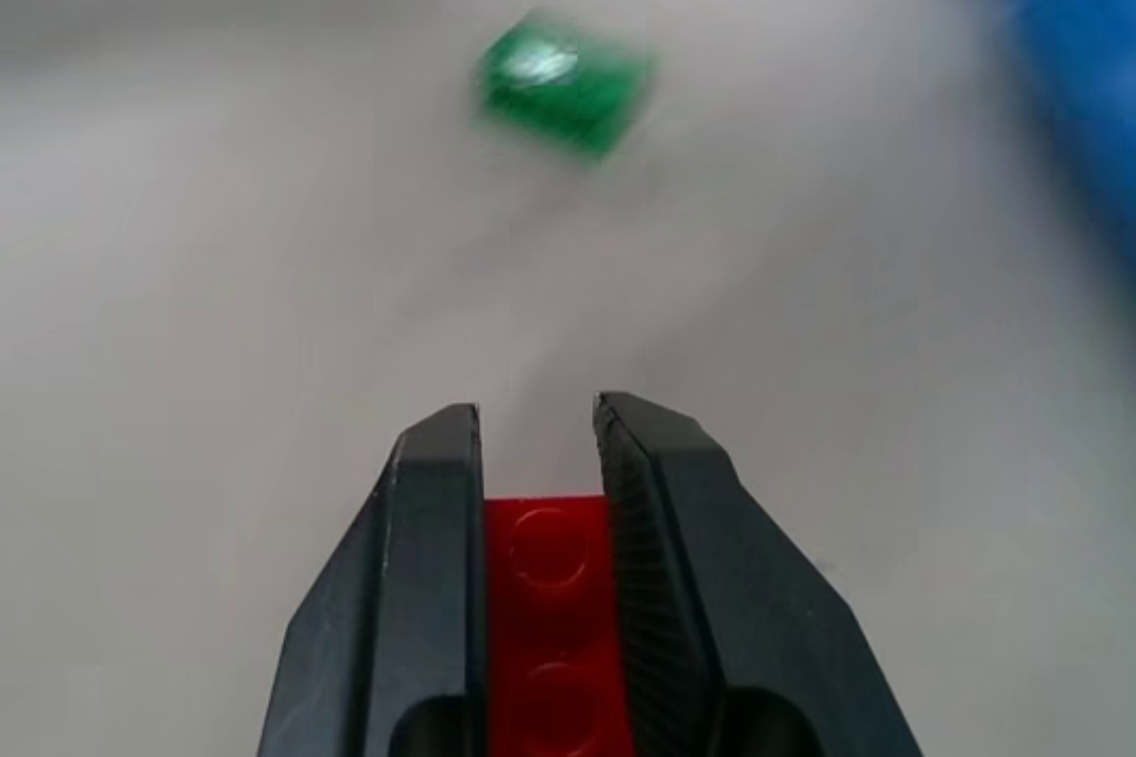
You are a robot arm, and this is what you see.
**Question:** With pixel rows counted downward from the top edge, which has the larger row number, the red block seen at <550, 647> or the green block seen at <563, 84>?
**Answer:** the red block

**Question:** Rebuilding this photo as paper cutout layers, should the red block seen at <550, 647> be placed behind the green block seen at <563, 84>?
**Answer:** no

**Question:** If they were matching objects, which would take up more pixels in this wrist-camera shot, the red block seen at <550, 647> or the green block seen at <563, 84>?
**Answer:** the red block

